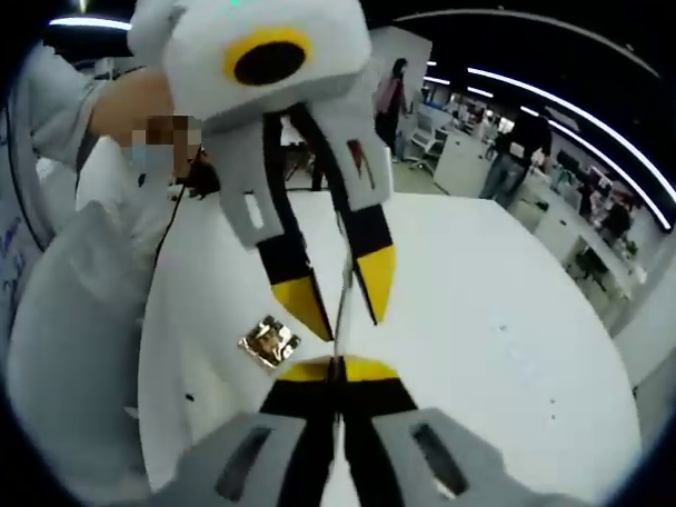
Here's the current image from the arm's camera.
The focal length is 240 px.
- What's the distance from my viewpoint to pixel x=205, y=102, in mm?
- about 62 mm
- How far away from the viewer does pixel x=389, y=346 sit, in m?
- about 0.303 m
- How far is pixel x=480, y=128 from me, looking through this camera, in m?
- about 3.157 m
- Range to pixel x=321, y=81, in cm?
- about 7.2 cm
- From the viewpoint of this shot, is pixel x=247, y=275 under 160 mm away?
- no
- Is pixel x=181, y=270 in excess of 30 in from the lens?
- no
